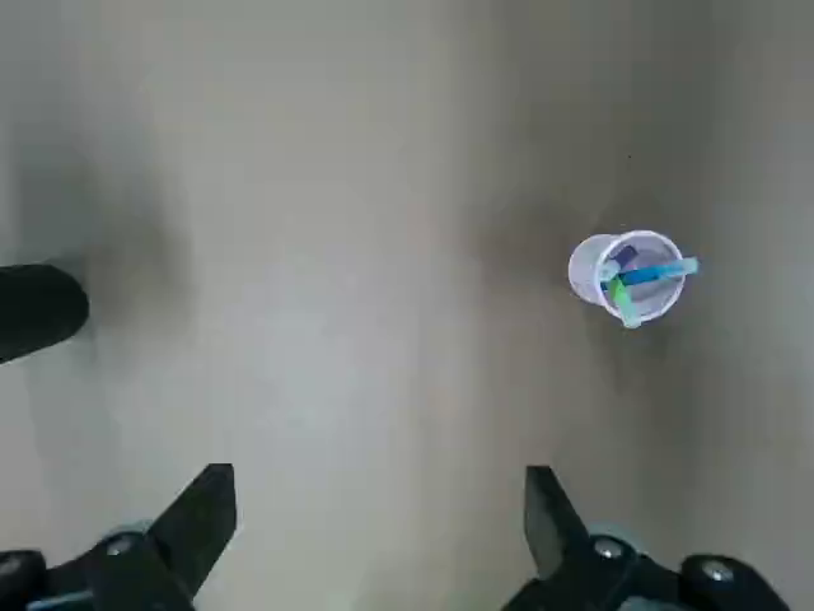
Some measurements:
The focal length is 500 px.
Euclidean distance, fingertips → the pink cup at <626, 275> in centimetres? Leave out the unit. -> 44.6
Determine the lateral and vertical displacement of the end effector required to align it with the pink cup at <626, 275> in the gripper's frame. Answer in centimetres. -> right: 23.2 and up: 4.3
